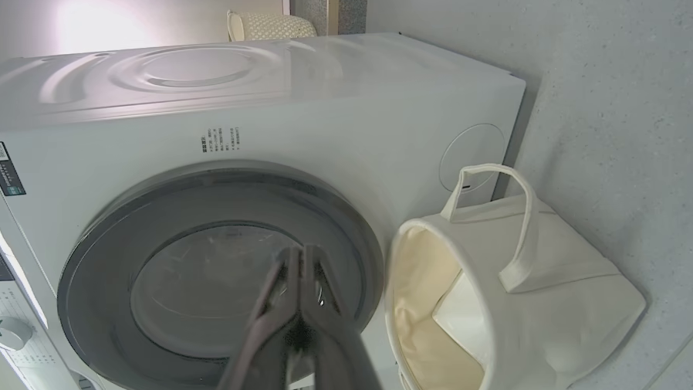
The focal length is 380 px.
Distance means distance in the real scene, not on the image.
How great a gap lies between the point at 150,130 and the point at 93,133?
0.202 feet

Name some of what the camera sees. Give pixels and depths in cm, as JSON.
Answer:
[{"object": "door", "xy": [103, 251], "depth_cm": 44.2}]

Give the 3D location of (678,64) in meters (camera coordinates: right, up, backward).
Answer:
(0.342, 0.135, -0.422)

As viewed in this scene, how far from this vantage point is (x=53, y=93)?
48.4 cm

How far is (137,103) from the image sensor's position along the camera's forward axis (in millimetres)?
449

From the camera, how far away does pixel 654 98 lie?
45.0 centimetres

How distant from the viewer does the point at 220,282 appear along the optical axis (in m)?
0.587

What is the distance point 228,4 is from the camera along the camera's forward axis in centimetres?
118.8

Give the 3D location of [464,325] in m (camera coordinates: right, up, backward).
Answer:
(0.201, -0.227, -0.680)

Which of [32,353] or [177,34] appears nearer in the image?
[32,353]

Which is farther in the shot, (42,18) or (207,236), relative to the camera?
(42,18)

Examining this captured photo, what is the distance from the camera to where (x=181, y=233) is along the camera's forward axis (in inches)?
18.88

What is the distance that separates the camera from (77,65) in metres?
0.614

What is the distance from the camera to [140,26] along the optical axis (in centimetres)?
112.3

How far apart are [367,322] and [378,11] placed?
0.860 meters

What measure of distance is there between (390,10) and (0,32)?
44.45 inches

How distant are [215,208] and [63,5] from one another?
103.8 cm

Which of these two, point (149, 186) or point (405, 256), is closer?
point (149, 186)
